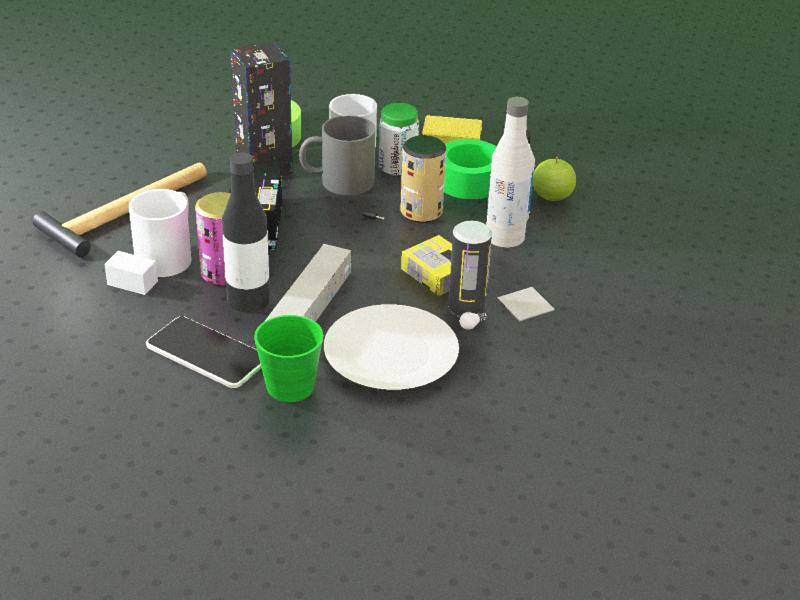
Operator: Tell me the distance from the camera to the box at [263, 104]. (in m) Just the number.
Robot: 1.97
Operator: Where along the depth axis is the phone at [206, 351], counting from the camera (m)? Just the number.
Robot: 1.68
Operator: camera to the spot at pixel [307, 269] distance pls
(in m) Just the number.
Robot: 1.79
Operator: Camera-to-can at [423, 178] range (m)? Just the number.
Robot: 1.91
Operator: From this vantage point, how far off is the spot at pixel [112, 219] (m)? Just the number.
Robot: 1.94
